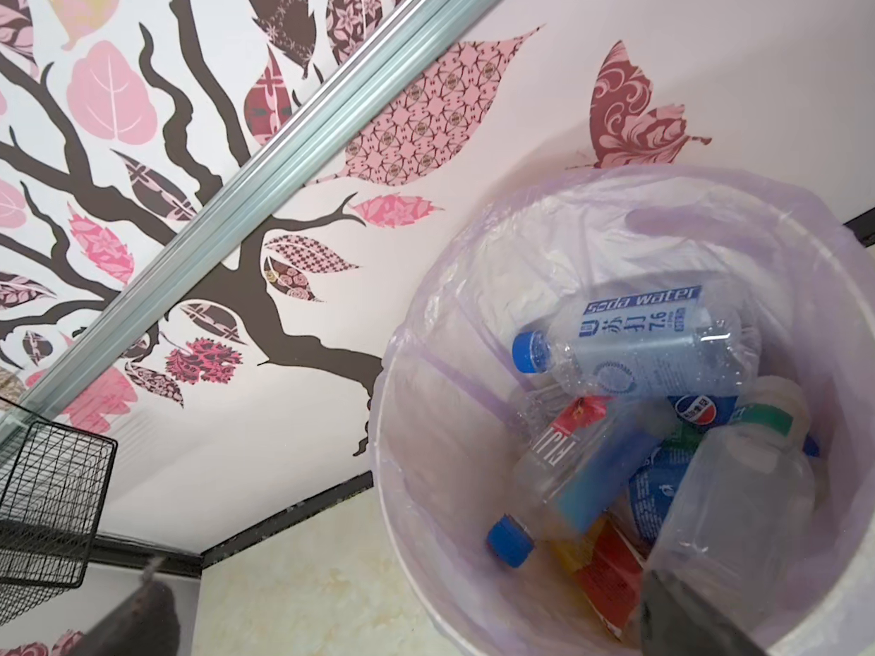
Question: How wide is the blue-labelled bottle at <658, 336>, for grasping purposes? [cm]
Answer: 8.4 cm

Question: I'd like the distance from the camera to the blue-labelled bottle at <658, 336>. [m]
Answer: 0.303 m

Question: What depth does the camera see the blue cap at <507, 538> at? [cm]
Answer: 34.2 cm

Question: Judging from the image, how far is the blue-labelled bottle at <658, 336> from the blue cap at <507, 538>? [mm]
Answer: 168 mm

